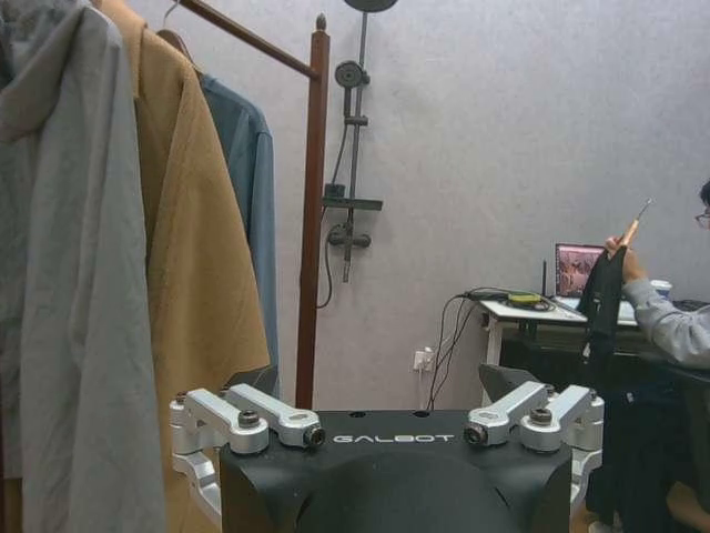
How much distance separates the camera from the rack post located at (313, 212)? Answer: 1.165 m
distance the spot at pixel (642, 512) and the spot at pixel (42, 142) Answer: 1.735 m
Compute the depth of the spot at pixel (472, 237) in camera coordinates. Answer: 2.055 m
From the camera's point of view, which is nearer: the shirt located at (246, 189) or the tan coat located at (201, 268)? Answer: the tan coat
